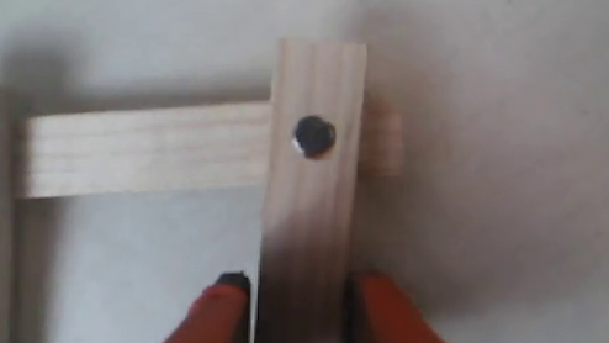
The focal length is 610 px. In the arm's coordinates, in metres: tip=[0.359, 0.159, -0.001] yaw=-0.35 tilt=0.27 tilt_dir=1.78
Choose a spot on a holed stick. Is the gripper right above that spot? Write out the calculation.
Holed stick: at (313, 194)
Spot straight below the gripper: (303, 317)
Gap right in the image ≈ 0.002 m
Gap up in the image ≈ 0.026 m
Image right, in the arm's axes = (cos(yaw), sin(yaw)) = (cos(-0.35), sin(-0.35)) = (0.939, -0.343)
Image up, in the arm's axes = (-sin(yaw), cos(yaw)) = (0.343, 0.939)
Move = gap right × image right + gap up × image up = 0.002 × (0.939, -0.343) + 0.026 × (0.343, 0.939) = (0.011, 0.024) m
Target = tip + move = (0.359, 0.159) + (0.011, 0.024) = (0.370, 0.183) m
Length of the move = √(0.011² + 0.024²) = 0.026 m
Lined up (within 0.02 m)? 0.026 ≥ 0.02, so no
